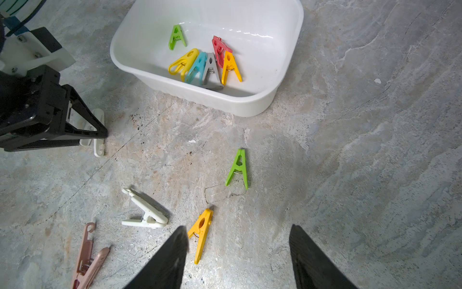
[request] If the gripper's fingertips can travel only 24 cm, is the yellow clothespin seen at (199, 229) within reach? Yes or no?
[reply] yes
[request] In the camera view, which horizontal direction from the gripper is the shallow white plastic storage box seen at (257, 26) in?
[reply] right
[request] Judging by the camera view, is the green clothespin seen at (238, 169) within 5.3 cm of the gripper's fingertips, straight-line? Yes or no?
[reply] no
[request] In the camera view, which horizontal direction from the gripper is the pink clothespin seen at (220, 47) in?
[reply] left
